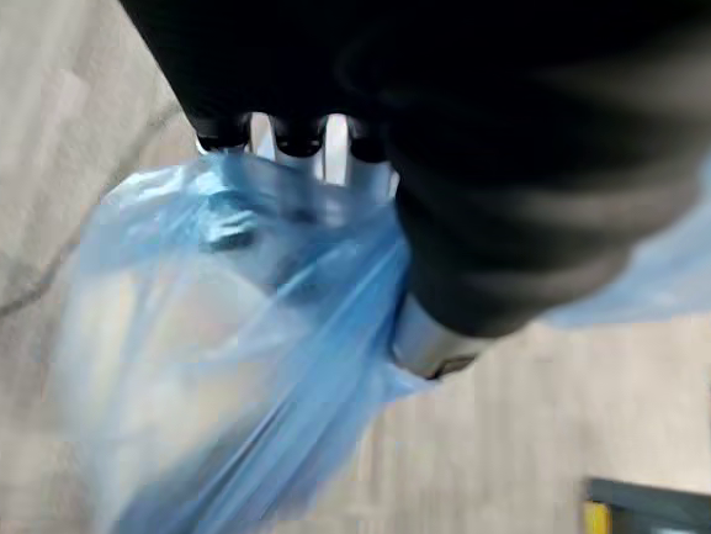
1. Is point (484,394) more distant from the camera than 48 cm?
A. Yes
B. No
A
